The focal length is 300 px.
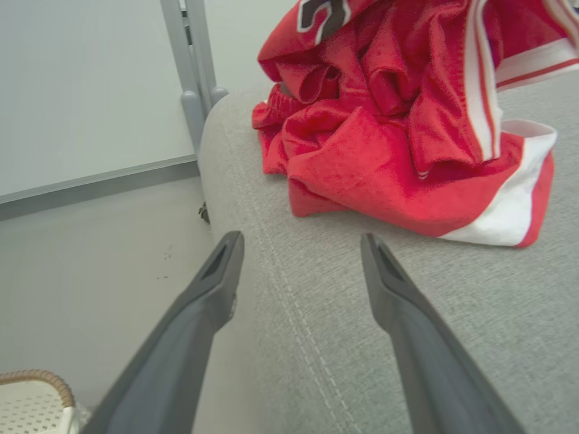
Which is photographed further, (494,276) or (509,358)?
(494,276)

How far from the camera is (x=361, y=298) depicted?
0.573 ft

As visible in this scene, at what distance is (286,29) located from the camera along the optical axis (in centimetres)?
19.4

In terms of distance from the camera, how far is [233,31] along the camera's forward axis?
59.9cm

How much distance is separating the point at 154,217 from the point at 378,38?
2.114 feet

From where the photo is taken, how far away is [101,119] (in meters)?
0.618

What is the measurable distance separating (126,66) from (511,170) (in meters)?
0.663

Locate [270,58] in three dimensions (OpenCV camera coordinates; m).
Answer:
(-0.015, -0.122, 0.227)

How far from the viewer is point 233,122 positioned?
348 mm

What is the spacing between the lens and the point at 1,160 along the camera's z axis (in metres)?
0.595

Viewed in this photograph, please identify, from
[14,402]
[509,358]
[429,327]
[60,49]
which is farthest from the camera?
[60,49]

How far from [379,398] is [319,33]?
0.682 ft

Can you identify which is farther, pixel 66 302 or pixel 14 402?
pixel 66 302

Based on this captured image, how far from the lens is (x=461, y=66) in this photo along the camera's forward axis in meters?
0.165

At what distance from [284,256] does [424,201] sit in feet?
0.328

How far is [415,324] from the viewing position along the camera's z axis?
0.070m

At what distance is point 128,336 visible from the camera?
498mm

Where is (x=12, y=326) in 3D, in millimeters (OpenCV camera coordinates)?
(-493, 195, 510)

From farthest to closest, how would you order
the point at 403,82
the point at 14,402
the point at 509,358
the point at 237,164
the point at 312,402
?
1. the point at 14,402
2. the point at 237,164
3. the point at 403,82
4. the point at 312,402
5. the point at 509,358

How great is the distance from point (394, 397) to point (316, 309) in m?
0.061

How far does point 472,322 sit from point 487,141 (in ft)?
0.335

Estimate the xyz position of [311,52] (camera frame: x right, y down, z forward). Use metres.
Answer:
(0.016, -0.116, 0.208)

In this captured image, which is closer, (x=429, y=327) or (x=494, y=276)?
(x=429, y=327)
